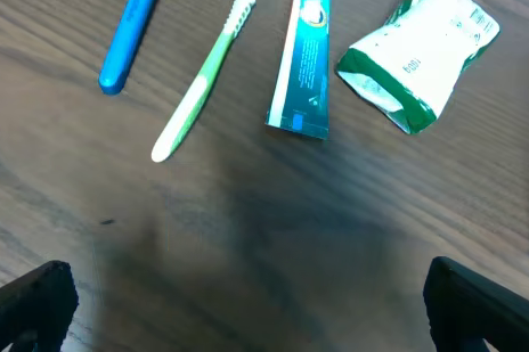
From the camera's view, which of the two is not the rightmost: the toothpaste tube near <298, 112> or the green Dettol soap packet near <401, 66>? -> the toothpaste tube
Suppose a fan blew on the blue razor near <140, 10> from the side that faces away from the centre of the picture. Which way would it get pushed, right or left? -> right
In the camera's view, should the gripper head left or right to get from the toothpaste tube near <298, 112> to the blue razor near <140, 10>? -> left
